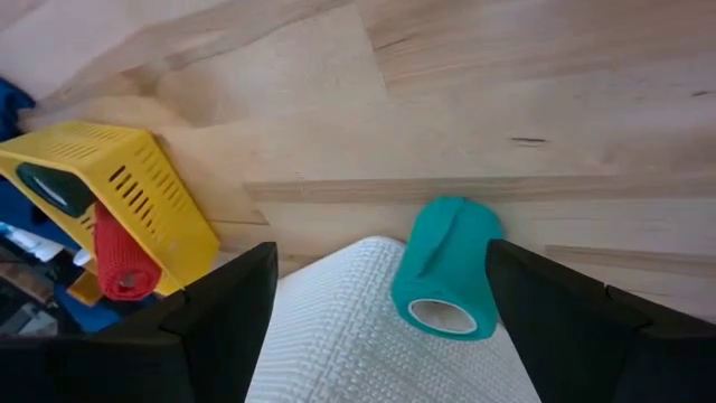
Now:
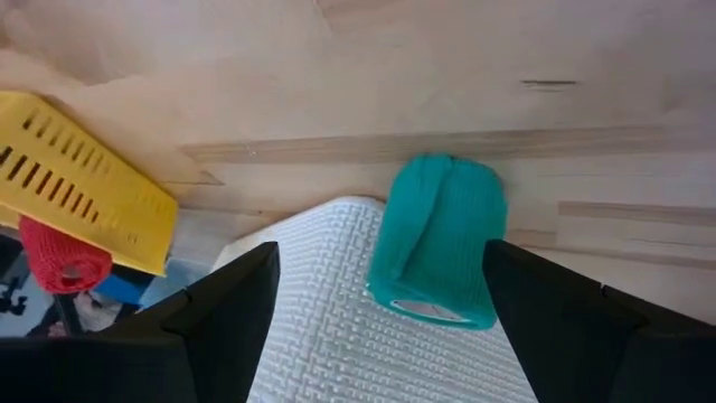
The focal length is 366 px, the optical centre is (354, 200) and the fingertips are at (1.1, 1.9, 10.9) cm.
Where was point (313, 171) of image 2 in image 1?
[351, 211]
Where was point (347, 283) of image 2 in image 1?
[371, 297]
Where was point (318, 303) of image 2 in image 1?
[345, 310]
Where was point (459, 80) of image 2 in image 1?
[470, 135]
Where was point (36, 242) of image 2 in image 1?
[111, 244]
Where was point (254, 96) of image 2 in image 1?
[320, 142]
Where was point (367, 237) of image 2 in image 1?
[390, 266]
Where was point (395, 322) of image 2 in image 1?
[409, 334]
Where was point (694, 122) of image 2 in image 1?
[631, 174]
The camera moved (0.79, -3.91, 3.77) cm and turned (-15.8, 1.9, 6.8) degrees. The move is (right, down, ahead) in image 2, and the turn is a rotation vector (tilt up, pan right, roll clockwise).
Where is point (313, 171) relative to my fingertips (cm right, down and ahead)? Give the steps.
In image 1: (351, 211)
Lens distortion: small
Without the rotation = (351, 211) rotated by (15.8, -1.9, -6.8) degrees = (334, 109)
Shift in y = 109 - 171 = -62 px
Pixels from centre = 109 - 200 = -91 px
Depth = (focal length * move down - pixels from centre * move ahead) / shift = (366 * (-3.91) - (-91) * 3.77) / (-62) = (-1431.06 - (-343.07)) / (-62) = -1087.99 / (-62) = 17.5 cm
Right of the camera = (x - centre x) * depth / focal length = (313 - 354) * 17.5 / 366 = -2.0 cm
Down from the camera = (y - centre y) * depth / focal length = (171 - 200) * 17.5 / 366 = -1.4 cm
From the fingertips = (right, down, depth) - fingertips = (-2.0, -1.4, 17.5) - (1.1, 1.9, 10.9) = (-3.1, -3.3, 6.6) cm
Between the fingers? no
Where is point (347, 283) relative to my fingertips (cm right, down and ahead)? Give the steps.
In image 1: (371, 297)
Lens distortion: small
Without the rotation = (371, 297) rotated by (15.8, -1.9, -6.8) degrees = (364, 192)
Shift in y = 192 - 283 = -91 px
Pixels from centre = 192 - 200 = -8 px
Depth = (focal length * move down - pixels from centre * move ahead) / shift = (366 * (-3.91) - (-8) * 3.77) / (-91) = (-1431.06 - (-30.16)) / (-91) = -1400.9 / (-91) = 15.4 cm
Right of the camera = (x - centre x) * depth / focal length = (347 - 354) * 15.4 / 366 = -0.3 cm
Down from the camera = (y - centre y) * depth / focal length = (283 - 200) * 15.4 / 366 = 3.5 cm
From the fingertips = (right, down, depth) - fingertips = (-0.3, 3.5, 15.4) - (1.1, 1.9, 10.9) = (-1.4, 1.6, 4.5) cm
Between the fingers? no
